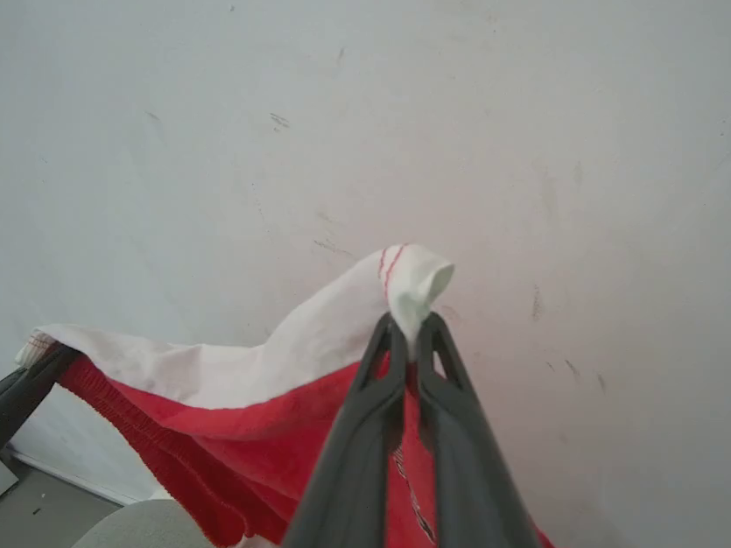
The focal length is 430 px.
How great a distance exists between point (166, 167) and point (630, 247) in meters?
0.384

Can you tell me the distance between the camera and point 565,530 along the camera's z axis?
0.372 meters

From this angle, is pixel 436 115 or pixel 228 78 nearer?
pixel 436 115

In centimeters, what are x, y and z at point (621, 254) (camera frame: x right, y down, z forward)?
(14.6, -1.2, 23.2)

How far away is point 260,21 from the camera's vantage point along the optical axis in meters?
0.289

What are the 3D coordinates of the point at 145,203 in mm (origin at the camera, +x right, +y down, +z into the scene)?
(-218, -70, 462)

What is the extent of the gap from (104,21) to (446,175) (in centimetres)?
30.1

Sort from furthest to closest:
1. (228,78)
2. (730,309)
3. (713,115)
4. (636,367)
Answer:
(228,78) → (636,367) → (730,309) → (713,115)

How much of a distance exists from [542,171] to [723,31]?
9.7 centimetres

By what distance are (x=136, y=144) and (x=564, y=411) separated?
0.435 meters

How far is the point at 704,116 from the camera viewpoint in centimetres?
18.3

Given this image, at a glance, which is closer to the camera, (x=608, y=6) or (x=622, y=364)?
(x=608, y=6)

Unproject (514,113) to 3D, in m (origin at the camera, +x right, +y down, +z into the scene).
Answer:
(0.080, -0.087, 0.230)

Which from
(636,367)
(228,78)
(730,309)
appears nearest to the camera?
(730,309)

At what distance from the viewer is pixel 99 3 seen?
0.358m

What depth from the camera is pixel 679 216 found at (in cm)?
20.6

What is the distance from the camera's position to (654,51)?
0.184m

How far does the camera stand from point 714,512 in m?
0.275

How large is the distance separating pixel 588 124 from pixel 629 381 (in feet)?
0.554

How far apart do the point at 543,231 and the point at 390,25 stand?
0.475ft

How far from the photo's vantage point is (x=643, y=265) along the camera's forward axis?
0.228 metres

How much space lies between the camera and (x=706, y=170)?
0.192 meters

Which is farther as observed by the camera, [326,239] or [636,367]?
[326,239]
